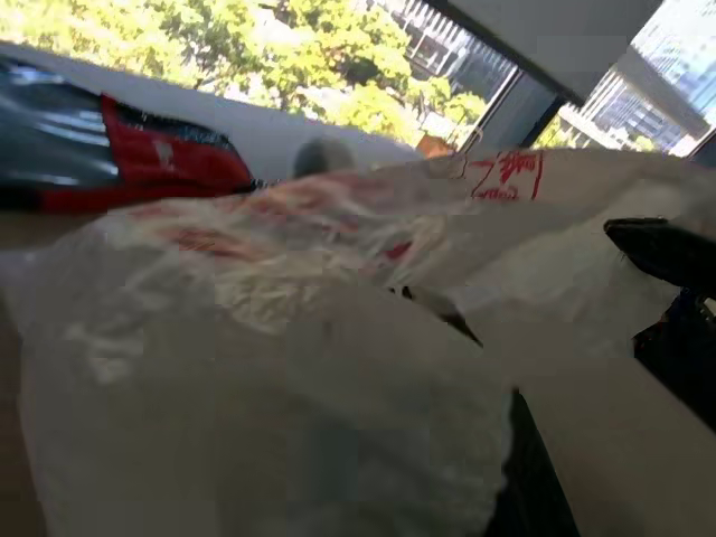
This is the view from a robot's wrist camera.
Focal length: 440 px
Along the viewing direction, how far away is pixel (x=122, y=514)?
a: 9.2 cm
b: 4.7 cm
c: 1.3 cm
d: 2.5 cm

a

From the camera, how far is pixel (x=229, y=445)?
a: 4.0 cm
b: 8.8 cm

b

Judging from the image, how far is pixel (x=616, y=455) from pixel (x=113, y=122)?
a: 13.6 cm
b: 19.8 cm
c: 29.0 cm
d: 42.5 cm

d

What is the true 3D distance from pixel (x=195, y=479) to pixel (x=229, y=445)?

1.1 cm

Please report the distance between the lens and pixel (x=103, y=467).
a: 5.0 cm
b: 9.5 cm
c: 2.6 cm

b

Which is closer to the camera if you compare pixel (x=616, y=455) and pixel (x=195, y=479)?
a: pixel (x=195, y=479)
b: pixel (x=616, y=455)

a

Does the camera see pixel (x=266, y=389) from a shorter distance than pixel (x=113, y=122)?
a: Yes
b: No

a

